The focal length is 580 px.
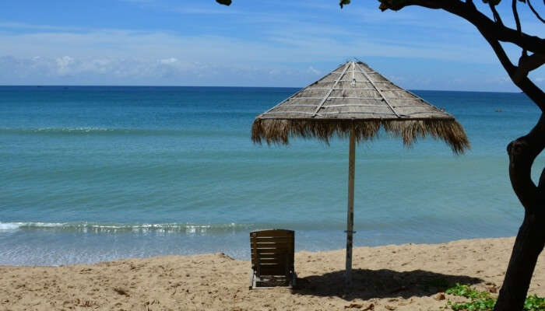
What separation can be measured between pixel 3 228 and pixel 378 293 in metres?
7.09

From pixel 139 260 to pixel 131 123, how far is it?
99.2 feet

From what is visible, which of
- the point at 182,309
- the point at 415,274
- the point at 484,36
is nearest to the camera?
the point at 484,36

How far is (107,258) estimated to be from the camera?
8.48 metres

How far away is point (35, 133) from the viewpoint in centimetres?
2930

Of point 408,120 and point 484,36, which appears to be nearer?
point 484,36

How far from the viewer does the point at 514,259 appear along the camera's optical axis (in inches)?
155

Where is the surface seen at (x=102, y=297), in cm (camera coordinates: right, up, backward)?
(-164, -137, -562)

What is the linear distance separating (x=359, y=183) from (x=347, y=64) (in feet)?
28.3

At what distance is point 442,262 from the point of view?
23.4 feet

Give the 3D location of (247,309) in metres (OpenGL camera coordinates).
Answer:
(-0.24, -1.44, -5.45)

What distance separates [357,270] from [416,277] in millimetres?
726

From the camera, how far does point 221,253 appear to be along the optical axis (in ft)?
27.1

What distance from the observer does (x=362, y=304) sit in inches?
215

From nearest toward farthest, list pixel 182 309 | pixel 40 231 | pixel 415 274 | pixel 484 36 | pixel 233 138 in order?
pixel 484 36 → pixel 182 309 → pixel 415 274 → pixel 40 231 → pixel 233 138

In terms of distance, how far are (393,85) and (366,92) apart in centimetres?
41

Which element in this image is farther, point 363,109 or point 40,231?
point 40,231

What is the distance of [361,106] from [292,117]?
0.67 metres

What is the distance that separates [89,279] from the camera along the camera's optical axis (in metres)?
6.29

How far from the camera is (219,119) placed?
135 ft

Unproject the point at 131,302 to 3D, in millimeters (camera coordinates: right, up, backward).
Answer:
(-1335, -1394, -5539)

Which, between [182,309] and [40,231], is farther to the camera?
[40,231]

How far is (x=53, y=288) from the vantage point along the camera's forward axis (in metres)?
5.82
